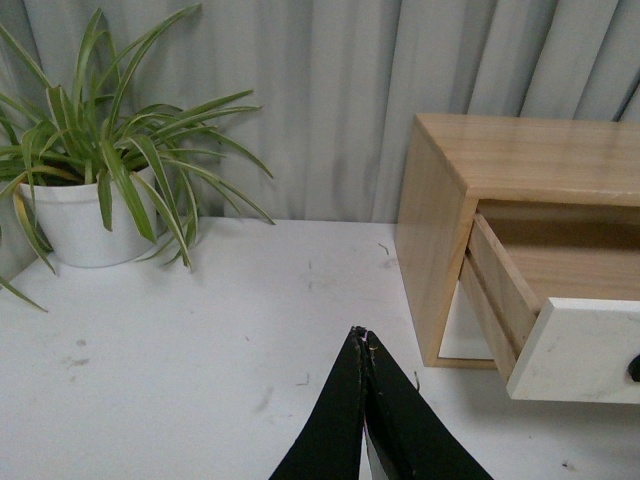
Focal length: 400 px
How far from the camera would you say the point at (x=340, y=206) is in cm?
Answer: 70cm
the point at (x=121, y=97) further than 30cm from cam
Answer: yes
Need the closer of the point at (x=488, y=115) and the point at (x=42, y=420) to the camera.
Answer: the point at (x=42, y=420)
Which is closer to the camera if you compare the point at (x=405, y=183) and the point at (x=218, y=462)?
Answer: the point at (x=218, y=462)
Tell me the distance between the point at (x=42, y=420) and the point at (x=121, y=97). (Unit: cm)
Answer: 43cm
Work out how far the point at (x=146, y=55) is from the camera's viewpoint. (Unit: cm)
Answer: 57cm
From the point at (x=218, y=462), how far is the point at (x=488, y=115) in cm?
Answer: 56cm
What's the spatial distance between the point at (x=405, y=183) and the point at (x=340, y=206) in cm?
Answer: 16cm
